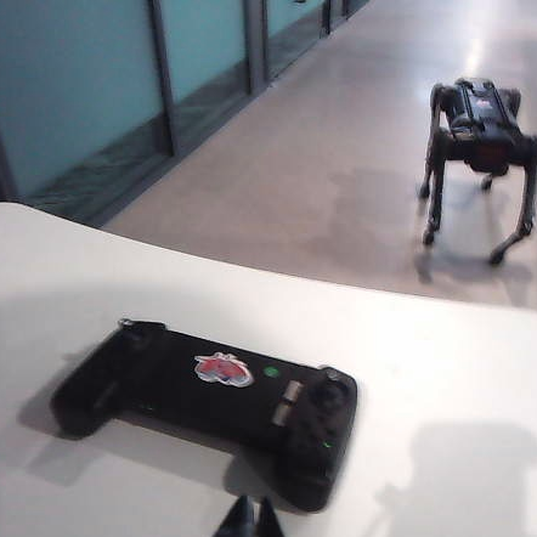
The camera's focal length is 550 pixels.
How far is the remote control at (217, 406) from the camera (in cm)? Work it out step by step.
Real size ~ 20.8 cm
Endpoints: (81, 363), (346, 448)
Size in the image = sqrt((346 - 81)**2 + (448 - 363)**2) = 278 px
Depth = focal length * real size / size in the image = 550 * 20.8 / 278 = 41.2 cm
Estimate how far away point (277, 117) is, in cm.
295.5
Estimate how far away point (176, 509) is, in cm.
37.2
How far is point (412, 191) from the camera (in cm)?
229.3
